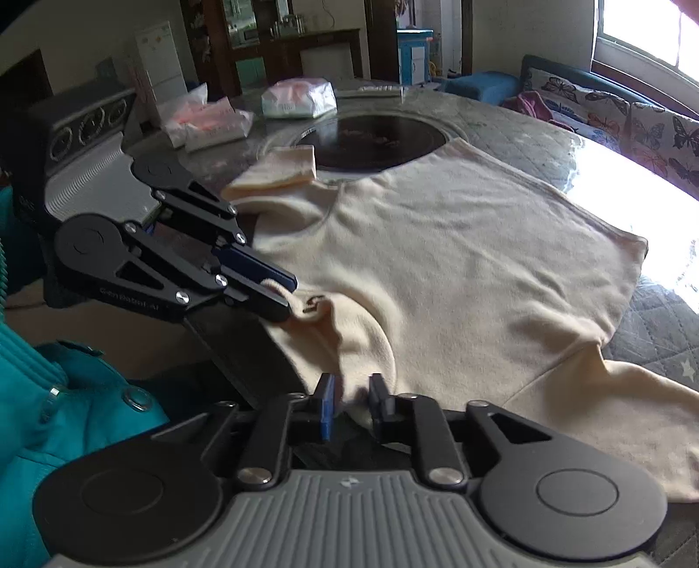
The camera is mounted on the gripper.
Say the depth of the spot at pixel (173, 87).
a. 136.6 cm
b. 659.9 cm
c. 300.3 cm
c
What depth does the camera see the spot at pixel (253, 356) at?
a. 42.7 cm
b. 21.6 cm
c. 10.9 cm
b
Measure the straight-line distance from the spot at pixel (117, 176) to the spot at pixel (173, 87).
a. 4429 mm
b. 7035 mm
a
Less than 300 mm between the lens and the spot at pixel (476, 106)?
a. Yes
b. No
b
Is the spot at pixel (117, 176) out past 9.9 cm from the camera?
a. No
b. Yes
b
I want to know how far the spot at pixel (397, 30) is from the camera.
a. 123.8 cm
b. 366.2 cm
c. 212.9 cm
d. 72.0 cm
c
